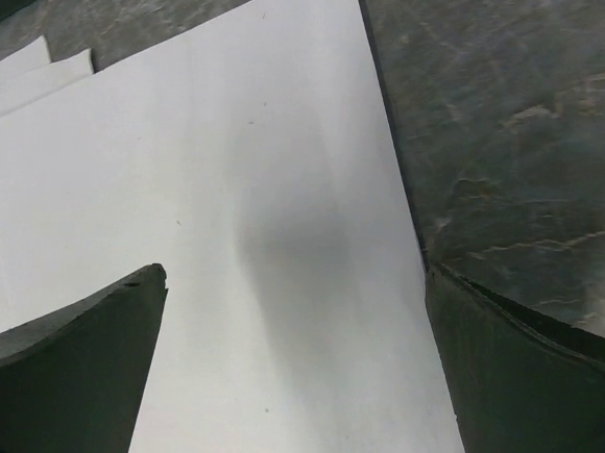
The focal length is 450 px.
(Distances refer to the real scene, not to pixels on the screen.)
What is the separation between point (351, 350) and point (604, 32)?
0.424 feet

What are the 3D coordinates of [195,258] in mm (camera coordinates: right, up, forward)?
(-45, -14, 191)

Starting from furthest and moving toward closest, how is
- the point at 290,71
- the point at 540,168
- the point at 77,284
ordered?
1. the point at 77,284
2. the point at 290,71
3. the point at 540,168

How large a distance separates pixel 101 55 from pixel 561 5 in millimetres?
181

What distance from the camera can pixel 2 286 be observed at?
0.24 m

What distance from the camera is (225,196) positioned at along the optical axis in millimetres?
183

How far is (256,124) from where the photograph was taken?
0.573ft

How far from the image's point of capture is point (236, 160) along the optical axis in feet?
0.59

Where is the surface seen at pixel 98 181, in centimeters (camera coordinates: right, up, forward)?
(-9.5, 2.1, 20.8)

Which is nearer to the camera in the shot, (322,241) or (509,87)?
(509,87)

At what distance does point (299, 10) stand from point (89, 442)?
0.15m

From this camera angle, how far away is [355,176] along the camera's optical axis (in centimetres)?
16.1

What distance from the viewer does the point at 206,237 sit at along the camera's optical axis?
0.617 feet

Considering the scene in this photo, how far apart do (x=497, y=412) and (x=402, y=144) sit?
8.9 cm

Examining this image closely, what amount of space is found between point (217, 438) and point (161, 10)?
0.18 metres

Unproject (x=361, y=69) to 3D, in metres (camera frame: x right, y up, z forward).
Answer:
(0.021, 0.055, 0.157)

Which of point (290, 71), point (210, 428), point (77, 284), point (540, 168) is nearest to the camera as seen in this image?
point (540, 168)

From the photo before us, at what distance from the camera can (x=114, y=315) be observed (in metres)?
0.11

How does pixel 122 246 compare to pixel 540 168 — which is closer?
pixel 540 168

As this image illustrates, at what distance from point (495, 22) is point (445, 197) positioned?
5.7cm

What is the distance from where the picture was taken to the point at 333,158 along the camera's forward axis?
16.4cm

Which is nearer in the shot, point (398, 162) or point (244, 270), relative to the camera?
point (398, 162)

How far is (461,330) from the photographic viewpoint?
4.71 inches
